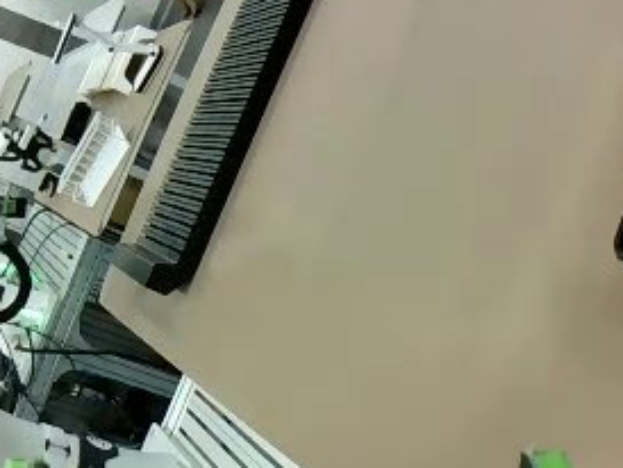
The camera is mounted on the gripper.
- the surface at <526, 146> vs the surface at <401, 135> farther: surface at <401, 135>
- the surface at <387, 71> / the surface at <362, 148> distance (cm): 7.6
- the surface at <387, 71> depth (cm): 71.6
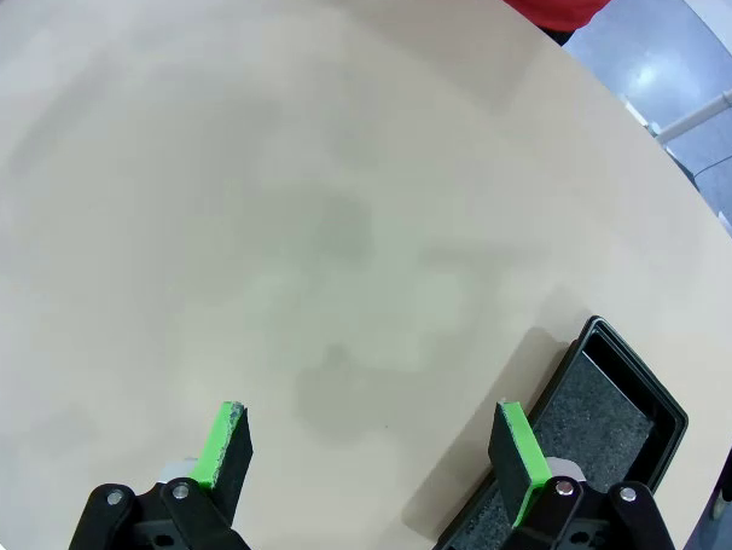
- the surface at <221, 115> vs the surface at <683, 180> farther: surface at <683, 180>
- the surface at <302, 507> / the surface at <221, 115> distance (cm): 25.1
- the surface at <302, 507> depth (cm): 23.0
